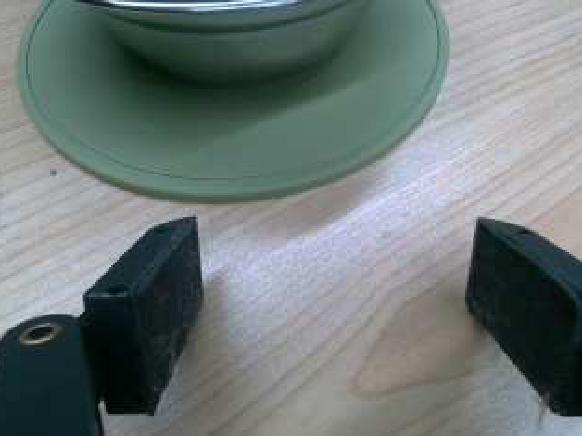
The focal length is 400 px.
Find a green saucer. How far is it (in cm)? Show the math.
Pixel: (208, 147)
Endpoints: (23, 101), (432, 101)
Size in pixels = 432 − 23 = 409 px
Actual size ≈ 13.8 cm
Depth = focal length × actual size / size in pixels = 400 × 13.8 / 409 = 13.5 cm
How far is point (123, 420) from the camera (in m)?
0.089
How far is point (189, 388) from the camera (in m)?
0.094
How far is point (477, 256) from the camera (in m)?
0.087
